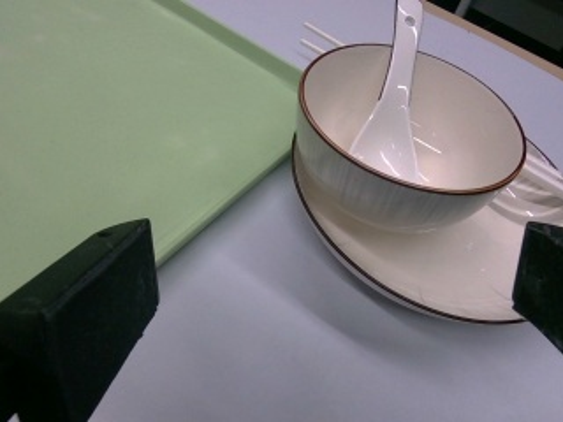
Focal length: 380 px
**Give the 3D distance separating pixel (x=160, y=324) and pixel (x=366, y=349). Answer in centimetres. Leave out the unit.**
9.8

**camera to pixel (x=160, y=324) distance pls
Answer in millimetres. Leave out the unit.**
178

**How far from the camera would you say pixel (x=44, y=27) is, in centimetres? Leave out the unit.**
29.7

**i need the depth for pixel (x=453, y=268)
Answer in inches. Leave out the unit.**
8.4

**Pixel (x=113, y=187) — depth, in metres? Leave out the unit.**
0.217

